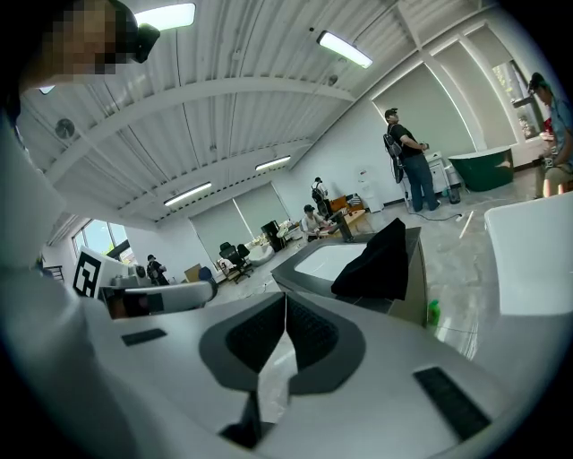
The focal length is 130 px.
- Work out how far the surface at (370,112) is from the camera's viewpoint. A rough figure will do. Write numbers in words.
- Two hundred thirty-eight centimetres
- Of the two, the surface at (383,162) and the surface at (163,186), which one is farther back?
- The surface at (383,162)
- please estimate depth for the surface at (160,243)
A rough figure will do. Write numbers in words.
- Three hundred forty-one centimetres
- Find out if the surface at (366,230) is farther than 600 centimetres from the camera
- No
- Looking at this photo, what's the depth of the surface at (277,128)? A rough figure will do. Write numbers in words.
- Two hundred seventy-five centimetres
